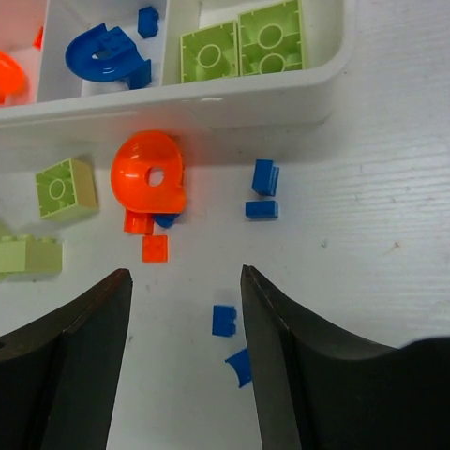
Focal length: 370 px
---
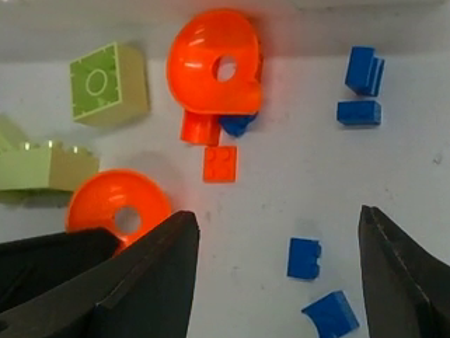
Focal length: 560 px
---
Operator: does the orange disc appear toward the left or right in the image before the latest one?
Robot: Left.
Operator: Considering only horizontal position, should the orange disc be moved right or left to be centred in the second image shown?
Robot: Right.
